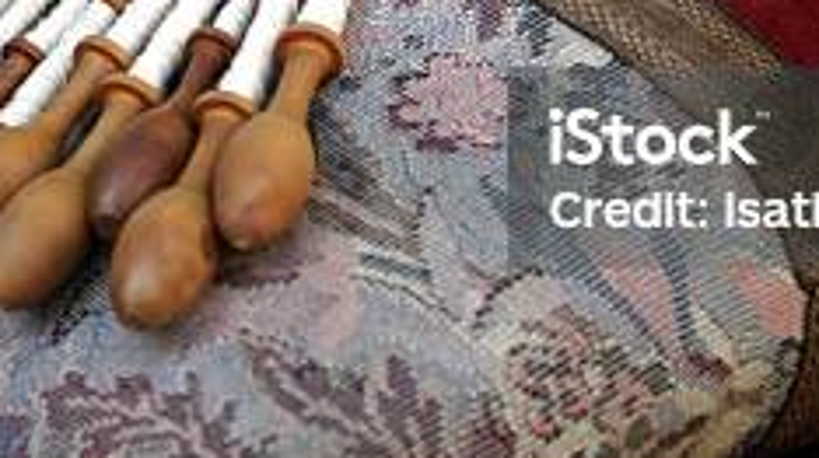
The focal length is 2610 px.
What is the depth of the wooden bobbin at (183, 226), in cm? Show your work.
Endpoints: (251, 112), (116, 313)
Actual size ~ 5.4 cm
Apparent size = sqrt((251 - 116)**2 + (313 - 112)**2) = 242 px
Depth = focal length * actual size / apparent size = 2610 * 5.4 / 242 = 58.2 cm
